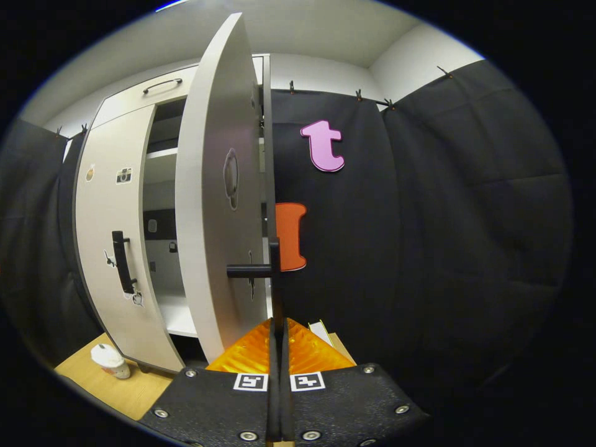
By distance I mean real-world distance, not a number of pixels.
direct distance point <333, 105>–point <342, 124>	7.4 cm
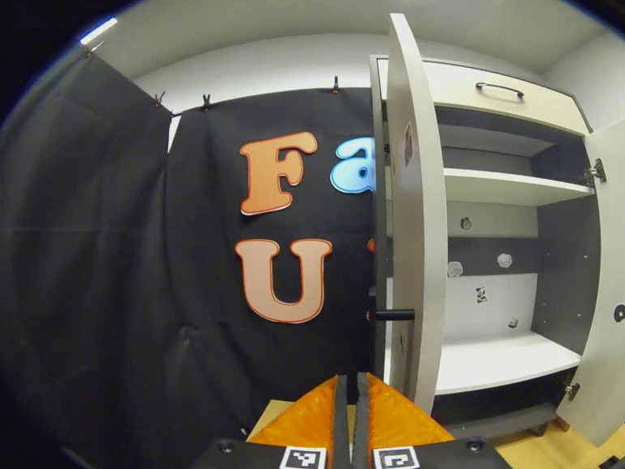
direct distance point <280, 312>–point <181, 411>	63.6 cm
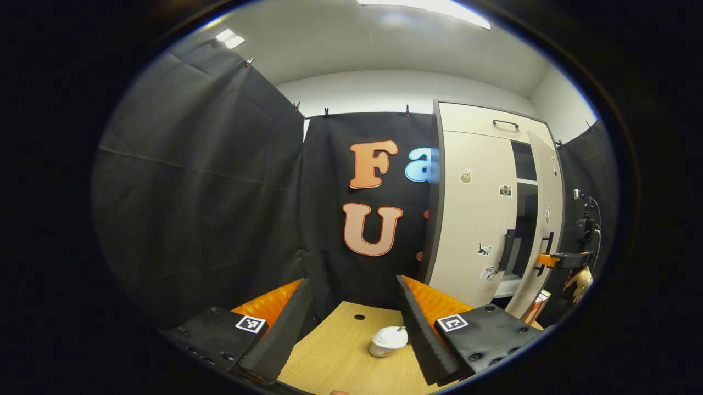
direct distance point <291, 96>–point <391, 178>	198.3 cm
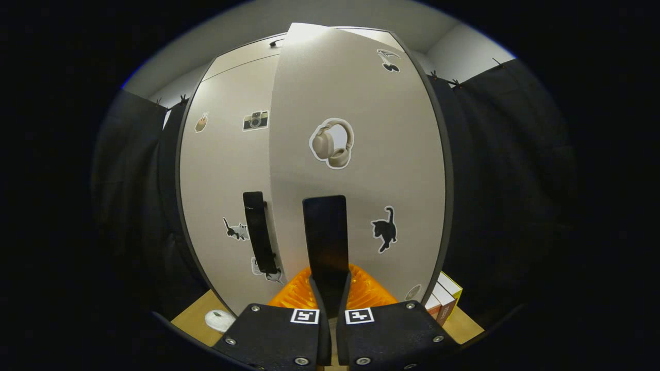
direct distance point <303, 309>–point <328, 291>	3.0 cm
